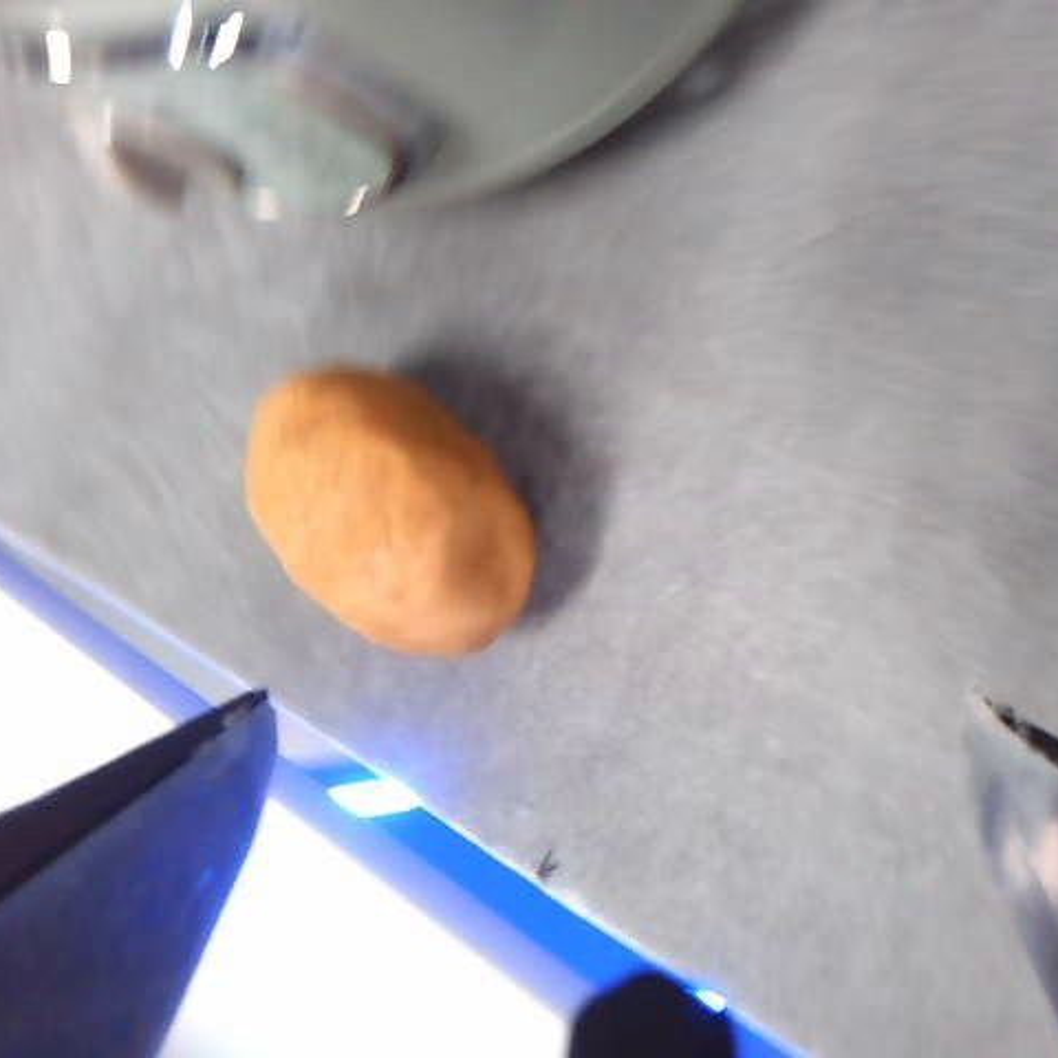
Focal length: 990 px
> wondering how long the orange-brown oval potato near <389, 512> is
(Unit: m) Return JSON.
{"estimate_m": 0.090}
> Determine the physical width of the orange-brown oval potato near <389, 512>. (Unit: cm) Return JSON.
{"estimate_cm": 5.9}
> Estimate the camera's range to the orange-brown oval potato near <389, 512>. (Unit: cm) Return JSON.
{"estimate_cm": 24.7}
